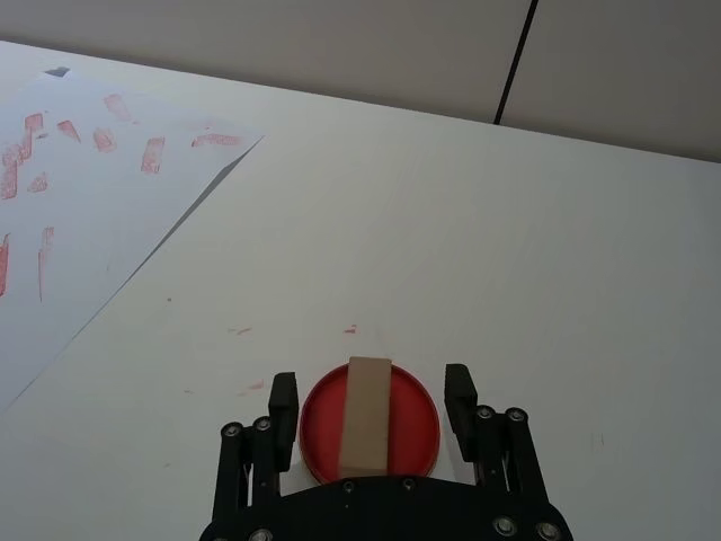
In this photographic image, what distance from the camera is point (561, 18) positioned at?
0.298m

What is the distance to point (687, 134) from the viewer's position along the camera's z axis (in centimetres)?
33.9

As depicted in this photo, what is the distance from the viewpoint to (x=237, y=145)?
335mm

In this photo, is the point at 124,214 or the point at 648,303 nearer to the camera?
the point at 648,303

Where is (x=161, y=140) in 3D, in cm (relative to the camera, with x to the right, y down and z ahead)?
(-15.0, -9.9, 33.5)

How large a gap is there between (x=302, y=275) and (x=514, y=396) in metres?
0.136

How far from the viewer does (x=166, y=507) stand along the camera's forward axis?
19.0 centimetres

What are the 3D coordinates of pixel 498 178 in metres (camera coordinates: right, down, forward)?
(0.103, -0.068, 0.326)

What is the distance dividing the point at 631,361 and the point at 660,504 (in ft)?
0.235

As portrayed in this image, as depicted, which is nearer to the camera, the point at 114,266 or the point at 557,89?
the point at 114,266

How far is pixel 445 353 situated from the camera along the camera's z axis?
24.0cm

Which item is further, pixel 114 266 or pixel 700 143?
pixel 700 143

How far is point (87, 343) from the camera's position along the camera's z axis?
0.235 metres

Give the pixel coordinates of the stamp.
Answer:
(366, 415)

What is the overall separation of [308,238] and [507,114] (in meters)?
0.204

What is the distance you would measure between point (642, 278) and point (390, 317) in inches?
6.40

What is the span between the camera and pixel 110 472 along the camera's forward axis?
197mm

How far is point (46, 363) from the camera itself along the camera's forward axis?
8.92 inches
